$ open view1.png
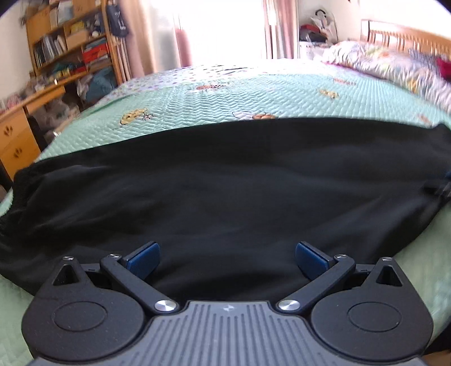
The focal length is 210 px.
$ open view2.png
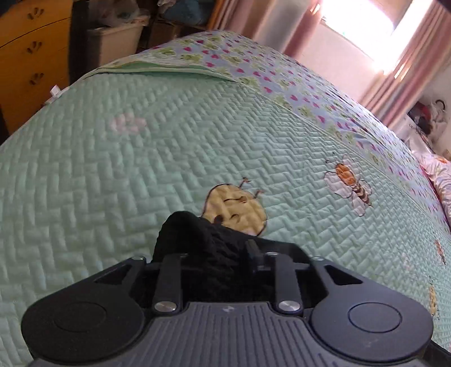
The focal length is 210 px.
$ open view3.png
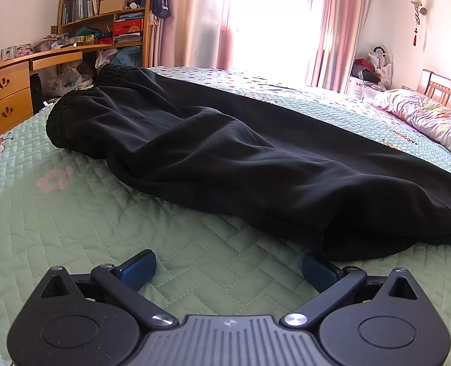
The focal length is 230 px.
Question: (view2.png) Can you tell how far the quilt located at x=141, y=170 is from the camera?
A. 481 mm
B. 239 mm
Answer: B

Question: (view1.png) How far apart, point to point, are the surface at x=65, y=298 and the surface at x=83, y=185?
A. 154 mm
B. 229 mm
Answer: B

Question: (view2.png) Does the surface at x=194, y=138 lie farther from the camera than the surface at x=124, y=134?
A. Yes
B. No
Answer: A

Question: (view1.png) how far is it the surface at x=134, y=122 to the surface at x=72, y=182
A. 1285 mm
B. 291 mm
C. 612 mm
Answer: B

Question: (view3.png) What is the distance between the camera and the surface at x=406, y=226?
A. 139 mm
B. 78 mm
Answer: A

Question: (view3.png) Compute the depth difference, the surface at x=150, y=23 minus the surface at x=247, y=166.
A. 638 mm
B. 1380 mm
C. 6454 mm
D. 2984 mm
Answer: B

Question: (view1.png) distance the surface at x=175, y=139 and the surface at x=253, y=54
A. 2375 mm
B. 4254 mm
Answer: A

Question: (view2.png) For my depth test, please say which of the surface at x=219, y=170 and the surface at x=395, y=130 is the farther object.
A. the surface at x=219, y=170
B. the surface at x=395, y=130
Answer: B

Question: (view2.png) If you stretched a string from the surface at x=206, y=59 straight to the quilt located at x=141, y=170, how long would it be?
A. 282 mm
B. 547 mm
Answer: B

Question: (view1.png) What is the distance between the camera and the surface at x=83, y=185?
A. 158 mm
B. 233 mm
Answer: B

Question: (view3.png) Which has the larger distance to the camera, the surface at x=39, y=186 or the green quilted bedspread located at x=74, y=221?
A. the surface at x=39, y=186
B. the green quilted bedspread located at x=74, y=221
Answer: A

